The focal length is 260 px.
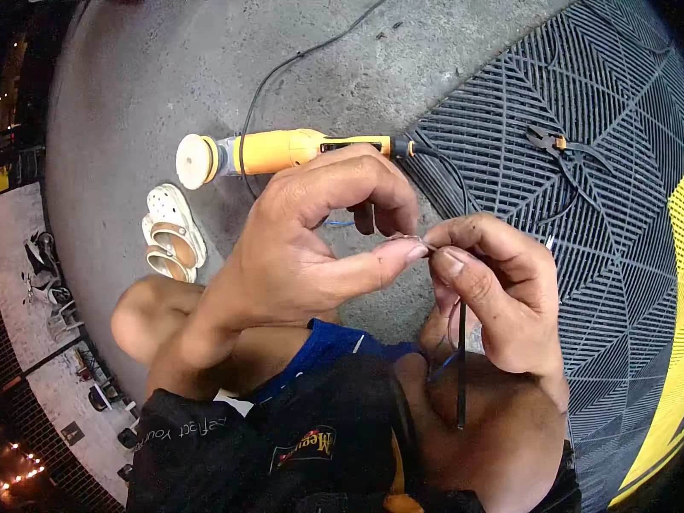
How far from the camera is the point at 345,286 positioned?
0.404 feet

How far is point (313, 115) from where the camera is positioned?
1.389 ft

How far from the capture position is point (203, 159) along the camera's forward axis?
0.38 m

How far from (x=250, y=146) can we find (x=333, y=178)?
37.3 cm

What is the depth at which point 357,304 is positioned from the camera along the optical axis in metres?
0.54

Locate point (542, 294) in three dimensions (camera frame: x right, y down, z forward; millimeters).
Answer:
(102, 20, 104)

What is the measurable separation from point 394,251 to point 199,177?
1.325ft

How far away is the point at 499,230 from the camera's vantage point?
11.4 centimetres

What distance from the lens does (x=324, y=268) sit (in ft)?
0.40

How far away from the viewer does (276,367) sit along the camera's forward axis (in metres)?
0.35

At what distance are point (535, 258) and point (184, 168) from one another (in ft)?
1.65

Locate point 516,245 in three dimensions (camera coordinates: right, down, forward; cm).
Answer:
(8.7, -0.5, 11.0)

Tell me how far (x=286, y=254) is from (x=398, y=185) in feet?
0.19

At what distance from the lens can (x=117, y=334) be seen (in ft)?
0.71

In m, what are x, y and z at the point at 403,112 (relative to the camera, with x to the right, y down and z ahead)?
(0.102, -0.228, 0.368)

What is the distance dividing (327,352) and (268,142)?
34.5 cm

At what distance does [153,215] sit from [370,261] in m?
0.73

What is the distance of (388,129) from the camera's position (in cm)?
39.0
